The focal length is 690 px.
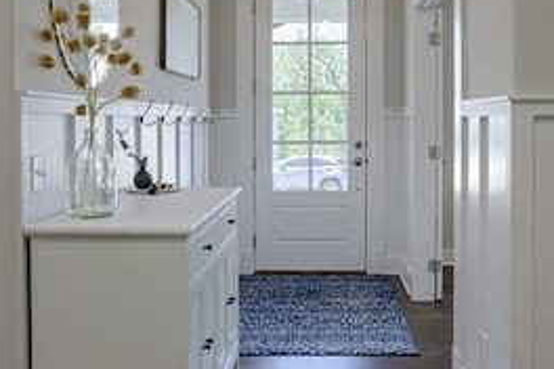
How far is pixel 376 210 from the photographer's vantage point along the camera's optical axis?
5251mm

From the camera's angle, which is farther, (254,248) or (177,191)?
(254,248)

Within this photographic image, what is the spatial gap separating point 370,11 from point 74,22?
10.2 ft

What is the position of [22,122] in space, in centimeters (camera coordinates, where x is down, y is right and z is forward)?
(-18, -72, 199)

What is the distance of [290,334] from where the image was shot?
3830 mm

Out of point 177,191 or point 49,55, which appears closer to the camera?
point 49,55

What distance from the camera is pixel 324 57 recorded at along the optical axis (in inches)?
204

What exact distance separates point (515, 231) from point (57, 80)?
1.53 meters

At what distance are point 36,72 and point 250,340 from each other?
2110mm

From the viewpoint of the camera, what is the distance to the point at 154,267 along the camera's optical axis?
6.62 ft

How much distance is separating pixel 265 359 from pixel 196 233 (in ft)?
4.91

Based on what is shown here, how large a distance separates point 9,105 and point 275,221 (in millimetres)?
3502

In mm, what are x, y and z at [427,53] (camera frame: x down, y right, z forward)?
(-892, 1021, 4543)

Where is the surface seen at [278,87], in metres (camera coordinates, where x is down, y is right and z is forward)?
(-0.75, 0.01, 5.22)

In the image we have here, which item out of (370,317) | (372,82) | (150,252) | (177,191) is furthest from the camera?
(372,82)

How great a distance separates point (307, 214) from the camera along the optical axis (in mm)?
5321

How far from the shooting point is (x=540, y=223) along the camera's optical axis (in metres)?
2.09

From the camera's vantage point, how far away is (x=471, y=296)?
109 inches

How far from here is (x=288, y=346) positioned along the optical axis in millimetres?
3629

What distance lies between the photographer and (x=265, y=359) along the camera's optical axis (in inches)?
137

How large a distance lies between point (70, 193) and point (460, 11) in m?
1.73

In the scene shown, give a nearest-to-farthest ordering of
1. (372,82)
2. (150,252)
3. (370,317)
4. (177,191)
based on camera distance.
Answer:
1. (150,252)
2. (177,191)
3. (370,317)
4. (372,82)
